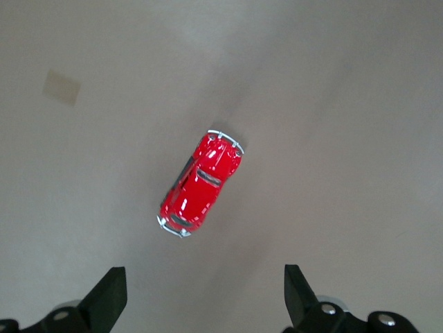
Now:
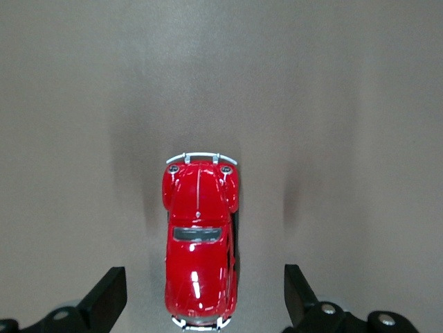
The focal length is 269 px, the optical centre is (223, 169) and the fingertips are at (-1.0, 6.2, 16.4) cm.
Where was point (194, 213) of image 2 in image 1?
[212, 167]
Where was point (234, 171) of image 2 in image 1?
[241, 156]
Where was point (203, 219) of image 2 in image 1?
[214, 172]
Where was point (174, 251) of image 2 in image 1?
[191, 181]
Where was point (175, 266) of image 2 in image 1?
[186, 189]
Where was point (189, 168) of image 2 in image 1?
[219, 142]
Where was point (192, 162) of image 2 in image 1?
[222, 139]
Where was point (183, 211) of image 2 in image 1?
[207, 163]
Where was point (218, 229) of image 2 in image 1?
[219, 181]
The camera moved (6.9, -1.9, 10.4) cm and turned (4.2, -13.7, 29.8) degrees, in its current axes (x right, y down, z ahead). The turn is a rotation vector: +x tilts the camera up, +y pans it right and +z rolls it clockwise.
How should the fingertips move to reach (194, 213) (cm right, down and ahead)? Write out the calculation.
Match in image 1: (212, 167)
Lens distortion: small
Without the rotation = (212, 167) rotated by (-4.2, 13.7, -29.8) degrees = (280, 175)
Parallax in x = 280 - 194 = 86 px
Pixels from centre = 280 - 223 = 57 px
Depth = (focal length * move right - pixels from centre * move ahead) / parallax = (269 * 6.9 - 57 * 10.4) / 86 = (1856.1 - 592.8) / 86 = 1263.3 / 86 = 14.7 cm
Right of the camera = (x - centre x) * depth / focal length = (194 - 223) * 14.7 / 269 = -1.6 cm
Down from the camera = (y - centre y) * depth / focal length = (213 - 169) * 14.7 / 269 = 2.4 cm
Offset = (right, down, depth) - fingertips = (-1.6, 2.4, 14.7) - (-1.0, 6.2, 16.4) = (-0.6, -3.8, -1.7) cm
Between the fingers? no
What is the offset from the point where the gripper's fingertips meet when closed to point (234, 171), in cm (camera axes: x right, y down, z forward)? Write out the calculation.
Match in image 1: (241, 156)
Lens distortion: small
Without the rotation = (241, 156) rotated by (-4.2, 13.7, -29.8) degrees = (301, 150)
Parallax in x = 301 - 234 = 67 px
Pixels from centre = 301 - 223 = 78 px
Depth = (focal length * move right - pixels from centre * move ahead) / parallax = (269 * 6.9 - 78 * 10.4) / 67 = (1856.1 - 811.2) / 67 = 1044.9 / 67 = 15.6 cm
Right of the camera = (x - centre x) * depth / focal length = (234 - 223) * 15.6 / 269 = 0.6 cm
Down from the camera = (y - centre y) * depth / focal length = (171 - 169) * 15.6 / 269 = 0.1 cm
Offset = (right, down, depth) - fingertips = (0.6, 0.1, 15.6) - (-1.0, 6.2, 16.4) = (1.6, -6.1, -0.8) cm
Between the fingers? no
